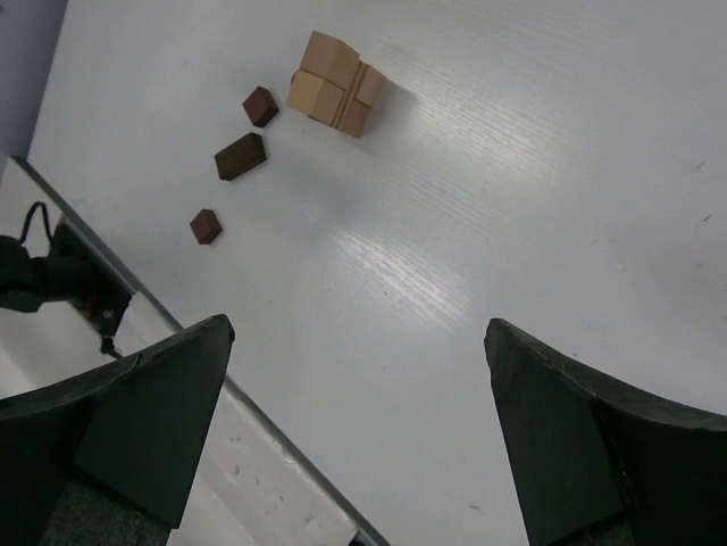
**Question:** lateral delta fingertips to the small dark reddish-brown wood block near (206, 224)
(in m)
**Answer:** 0.185m to the left to line up with the small dark reddish-brown wood block near (206, 224).

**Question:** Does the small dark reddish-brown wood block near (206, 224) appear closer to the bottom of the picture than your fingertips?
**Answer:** No.

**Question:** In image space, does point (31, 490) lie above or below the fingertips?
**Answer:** Point (31, 490) appears below the fingertips in the picture.

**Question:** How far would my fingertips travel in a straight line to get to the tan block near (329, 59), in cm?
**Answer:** I'd put it at 26.5cm.

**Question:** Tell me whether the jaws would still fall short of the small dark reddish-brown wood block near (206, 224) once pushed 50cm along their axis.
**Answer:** No

